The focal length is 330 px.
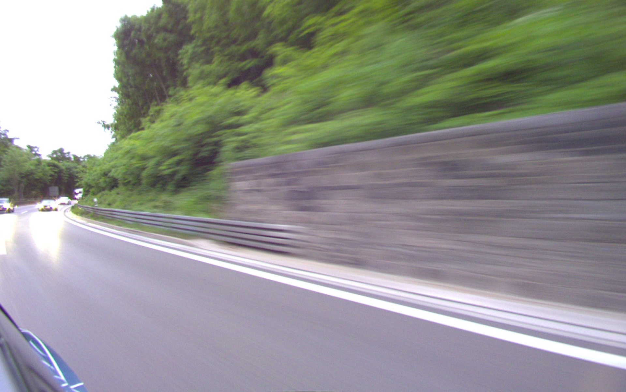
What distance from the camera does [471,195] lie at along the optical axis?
5.24 m

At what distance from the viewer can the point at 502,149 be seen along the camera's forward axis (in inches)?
196

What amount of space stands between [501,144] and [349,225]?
3.15 m

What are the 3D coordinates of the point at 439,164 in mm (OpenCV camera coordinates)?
(2273, -509, 5648)

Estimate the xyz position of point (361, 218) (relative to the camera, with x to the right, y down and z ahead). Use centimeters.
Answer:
(109, 46, 664)

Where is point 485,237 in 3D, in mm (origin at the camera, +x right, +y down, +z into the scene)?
(2760, 636, 5051)

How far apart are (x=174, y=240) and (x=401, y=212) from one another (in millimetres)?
8377

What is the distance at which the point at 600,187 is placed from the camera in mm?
4225

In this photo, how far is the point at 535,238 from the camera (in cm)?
462

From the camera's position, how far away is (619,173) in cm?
410

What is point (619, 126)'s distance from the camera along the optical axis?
412 centimetres

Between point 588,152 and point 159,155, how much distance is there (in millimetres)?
21195

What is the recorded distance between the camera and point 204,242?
1073cm

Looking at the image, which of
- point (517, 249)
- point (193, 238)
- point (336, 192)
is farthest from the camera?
point (193, 238)

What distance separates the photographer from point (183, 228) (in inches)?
492

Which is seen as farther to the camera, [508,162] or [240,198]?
[240,198]

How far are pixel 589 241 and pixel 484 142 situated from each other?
1.87 meters

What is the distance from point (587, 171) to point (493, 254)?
1.60 meters

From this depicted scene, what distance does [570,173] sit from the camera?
440 cm

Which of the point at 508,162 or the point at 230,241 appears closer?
the point at 508,162

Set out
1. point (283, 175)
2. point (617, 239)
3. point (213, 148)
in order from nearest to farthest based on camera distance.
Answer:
point (617, 239)
point (283, 175)
point (213, 148)

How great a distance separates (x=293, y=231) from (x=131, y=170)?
23.9 metres
